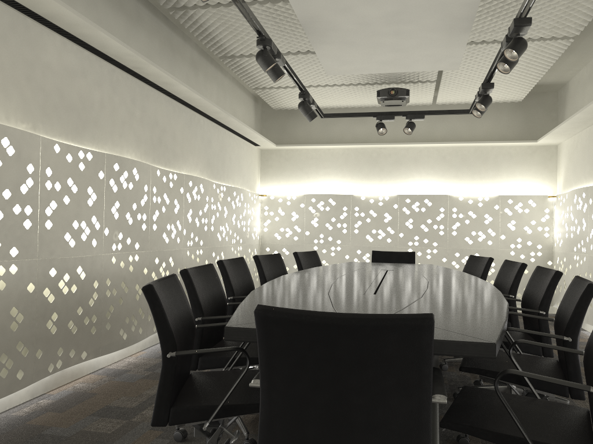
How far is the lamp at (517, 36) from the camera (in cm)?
276.3
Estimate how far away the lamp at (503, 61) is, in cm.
298.1
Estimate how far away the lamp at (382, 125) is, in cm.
497.5
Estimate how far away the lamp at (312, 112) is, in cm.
447.7
